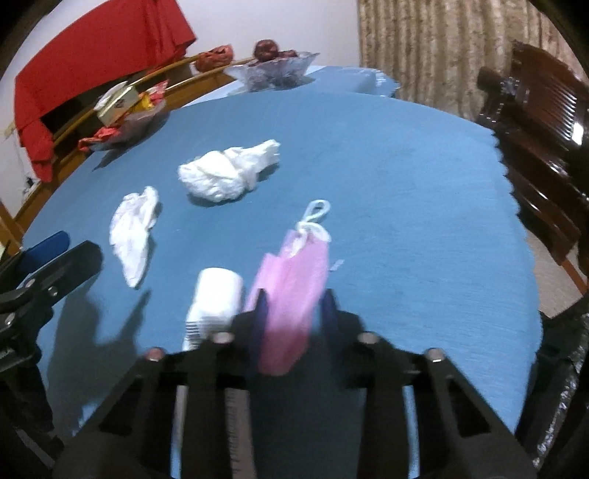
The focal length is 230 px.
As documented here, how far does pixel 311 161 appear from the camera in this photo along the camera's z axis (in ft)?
0.75

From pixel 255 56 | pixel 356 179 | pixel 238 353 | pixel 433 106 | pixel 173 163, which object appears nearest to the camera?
pixel 238 353

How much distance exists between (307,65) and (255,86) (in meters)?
0.15

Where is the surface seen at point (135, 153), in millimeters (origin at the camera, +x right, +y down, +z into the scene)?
(-364, -200, 389)

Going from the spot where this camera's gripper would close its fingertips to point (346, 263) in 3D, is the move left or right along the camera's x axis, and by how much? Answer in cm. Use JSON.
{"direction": "right", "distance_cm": 3.3}

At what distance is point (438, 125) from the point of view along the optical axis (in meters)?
0.26

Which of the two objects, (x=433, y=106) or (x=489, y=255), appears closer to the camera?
(x=489, y=255)

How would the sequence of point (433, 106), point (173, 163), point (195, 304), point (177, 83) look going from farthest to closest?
point (433, 106)
point (177, 83)
point (173, 163)
point (195, 304)

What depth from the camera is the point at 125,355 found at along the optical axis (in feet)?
0.38

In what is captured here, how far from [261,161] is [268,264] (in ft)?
0.34

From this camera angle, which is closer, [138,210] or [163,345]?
[163,345]

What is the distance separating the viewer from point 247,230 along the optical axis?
17.8 centimetres

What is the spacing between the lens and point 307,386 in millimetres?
101

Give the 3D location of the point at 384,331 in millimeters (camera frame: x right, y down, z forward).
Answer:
(50, 51, 114)

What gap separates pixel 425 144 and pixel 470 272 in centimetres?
18.2

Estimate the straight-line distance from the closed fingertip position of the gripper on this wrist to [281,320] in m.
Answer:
0.02

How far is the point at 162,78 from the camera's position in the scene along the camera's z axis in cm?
83.0

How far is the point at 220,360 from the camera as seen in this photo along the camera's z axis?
6.8 cm

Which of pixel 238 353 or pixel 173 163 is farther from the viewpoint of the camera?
pixel 173 163

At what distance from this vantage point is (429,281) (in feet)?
0.42

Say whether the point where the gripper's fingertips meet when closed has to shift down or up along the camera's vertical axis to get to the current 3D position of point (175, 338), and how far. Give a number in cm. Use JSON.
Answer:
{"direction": "down", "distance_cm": 2.8}

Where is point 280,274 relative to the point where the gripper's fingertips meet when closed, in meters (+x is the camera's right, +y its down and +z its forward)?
(-0.010, -0.017, 0.005)

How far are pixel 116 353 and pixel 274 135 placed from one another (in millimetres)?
311

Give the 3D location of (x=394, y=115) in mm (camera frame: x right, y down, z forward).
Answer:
(149, -190, 280)

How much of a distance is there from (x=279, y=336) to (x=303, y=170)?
16.5 cm

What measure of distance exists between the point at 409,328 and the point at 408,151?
203 millimetres

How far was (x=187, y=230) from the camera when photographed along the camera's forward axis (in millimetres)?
190
